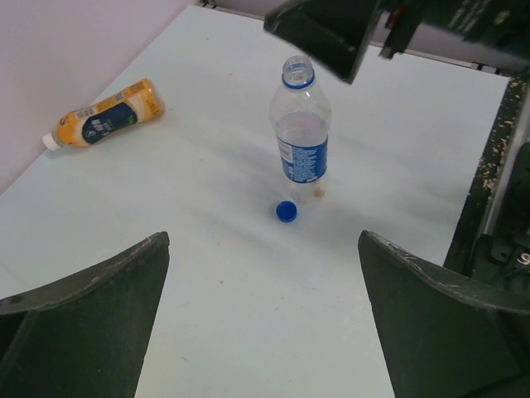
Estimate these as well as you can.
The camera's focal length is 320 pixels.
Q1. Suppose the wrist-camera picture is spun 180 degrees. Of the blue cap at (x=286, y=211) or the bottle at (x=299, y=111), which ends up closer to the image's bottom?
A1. the bottle

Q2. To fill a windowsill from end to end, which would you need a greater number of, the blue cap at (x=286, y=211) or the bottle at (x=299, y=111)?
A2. the blue cap

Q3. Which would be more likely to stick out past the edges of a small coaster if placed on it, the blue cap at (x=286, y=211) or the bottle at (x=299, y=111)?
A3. the bottle

